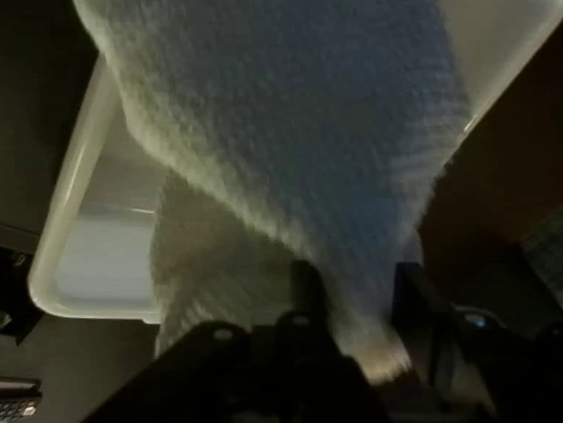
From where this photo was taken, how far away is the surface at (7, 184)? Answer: 42 centimeters
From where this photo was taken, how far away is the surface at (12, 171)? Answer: 41 centimeters
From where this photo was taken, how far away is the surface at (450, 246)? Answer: 77 centimeters
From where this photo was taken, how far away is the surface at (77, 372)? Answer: 65 centimeters
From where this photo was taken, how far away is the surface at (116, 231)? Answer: 49 centimeters
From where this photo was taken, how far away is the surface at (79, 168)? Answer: 31 centimeters
